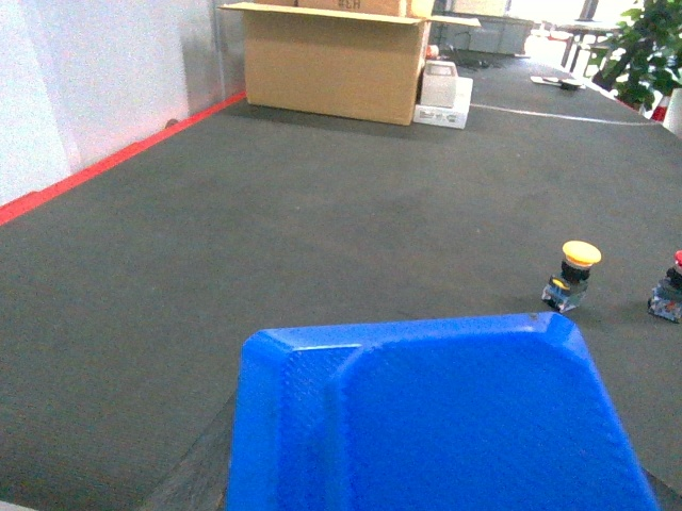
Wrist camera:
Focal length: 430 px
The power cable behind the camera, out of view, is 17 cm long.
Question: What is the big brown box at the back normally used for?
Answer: It is normally used for storing or shipping things.

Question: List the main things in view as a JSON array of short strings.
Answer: ["blue object in the foreground", "dark flat surface", "small jar with a yellow top", "small item with a red top", "cardboard box", "small white box", "red strip", "green plant"]

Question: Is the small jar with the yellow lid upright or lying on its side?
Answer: Upright, slightly tilted in view

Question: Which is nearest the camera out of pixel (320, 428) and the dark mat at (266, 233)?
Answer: pixel (320, 428)

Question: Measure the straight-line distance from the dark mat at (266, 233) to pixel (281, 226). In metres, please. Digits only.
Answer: 0.031

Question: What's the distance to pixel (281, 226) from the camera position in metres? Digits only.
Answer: 0.650

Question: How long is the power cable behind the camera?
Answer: The power cable is 17 cm long.

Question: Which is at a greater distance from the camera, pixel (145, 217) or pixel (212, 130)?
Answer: pixel (212, 130)

